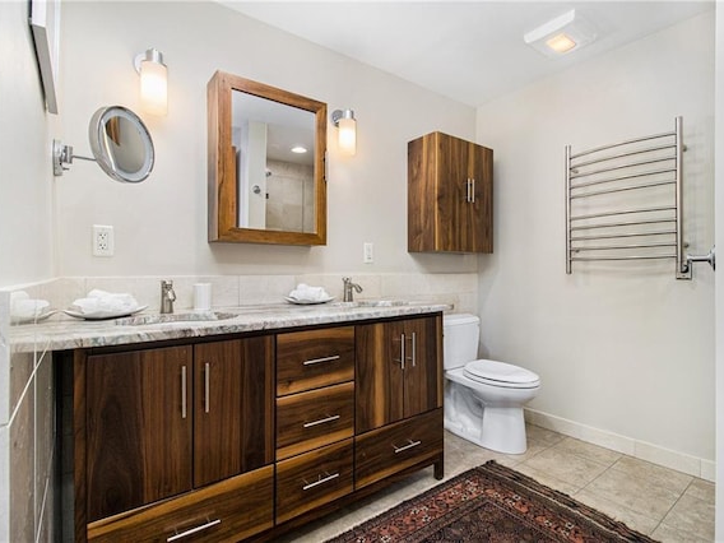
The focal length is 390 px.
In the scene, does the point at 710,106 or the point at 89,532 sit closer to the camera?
the point at 89,532

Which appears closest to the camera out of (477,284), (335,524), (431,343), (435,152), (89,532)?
(89,532)

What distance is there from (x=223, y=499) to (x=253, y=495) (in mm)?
103

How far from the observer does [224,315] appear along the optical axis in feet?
5.40

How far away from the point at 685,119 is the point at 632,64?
1.51ft

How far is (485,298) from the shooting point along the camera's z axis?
297 cm

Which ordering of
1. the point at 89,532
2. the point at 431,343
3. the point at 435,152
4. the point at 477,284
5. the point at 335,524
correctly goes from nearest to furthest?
1. the point at 89,532
2. the point at 335,524
3. the point at 431,343
4. the point at 435,152
5. the point at 477,284

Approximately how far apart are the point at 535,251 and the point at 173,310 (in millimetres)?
2247

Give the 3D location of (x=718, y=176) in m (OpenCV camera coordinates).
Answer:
(0.79, -0.21, 0.84)

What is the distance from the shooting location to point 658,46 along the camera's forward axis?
6.85 feet

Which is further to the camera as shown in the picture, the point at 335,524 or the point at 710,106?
the point at 710,106

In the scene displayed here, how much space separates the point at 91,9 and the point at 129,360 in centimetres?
143

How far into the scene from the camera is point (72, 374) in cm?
106

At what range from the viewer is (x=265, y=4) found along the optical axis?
1898 millimetres

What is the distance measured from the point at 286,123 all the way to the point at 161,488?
64.5 inches

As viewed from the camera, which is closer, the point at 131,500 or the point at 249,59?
the point at 131,500

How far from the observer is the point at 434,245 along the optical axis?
8.08ft

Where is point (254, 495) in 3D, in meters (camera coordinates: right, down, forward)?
(-0.37, 0.77, 1.34)

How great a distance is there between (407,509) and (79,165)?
1956mm

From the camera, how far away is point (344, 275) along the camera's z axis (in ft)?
7.51

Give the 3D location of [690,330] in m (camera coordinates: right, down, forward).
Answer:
(1.71, 0.31, 1.97)

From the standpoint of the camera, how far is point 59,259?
58.5 inches

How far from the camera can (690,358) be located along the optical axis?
197 centimetres
